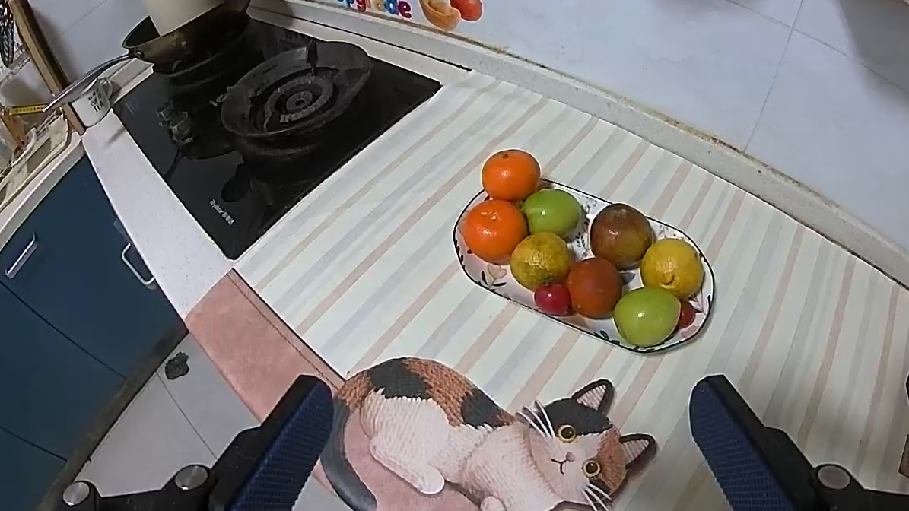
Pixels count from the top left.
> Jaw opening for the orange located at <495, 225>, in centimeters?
roughly 5.7 cm
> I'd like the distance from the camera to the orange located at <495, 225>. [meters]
That's 0.456 m.
